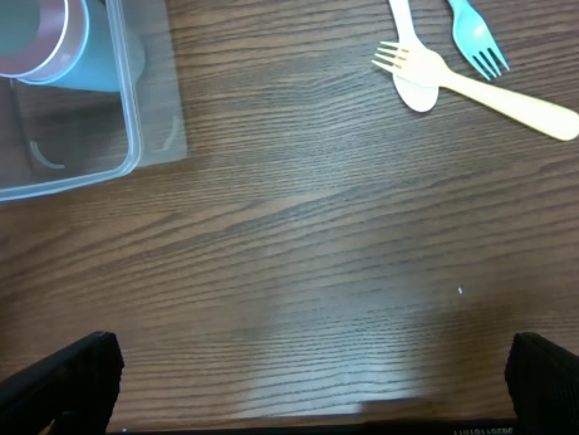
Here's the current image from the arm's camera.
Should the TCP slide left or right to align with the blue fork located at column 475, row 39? Right.
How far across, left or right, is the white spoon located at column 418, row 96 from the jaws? 81 millimetres right.
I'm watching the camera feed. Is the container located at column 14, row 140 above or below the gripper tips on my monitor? Above.
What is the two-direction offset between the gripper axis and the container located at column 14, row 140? 277 millimetres left; 29 millimetres down.
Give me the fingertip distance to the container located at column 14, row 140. Approx. 406 millimetres.
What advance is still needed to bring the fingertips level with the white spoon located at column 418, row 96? Approx. 240 millimetres.
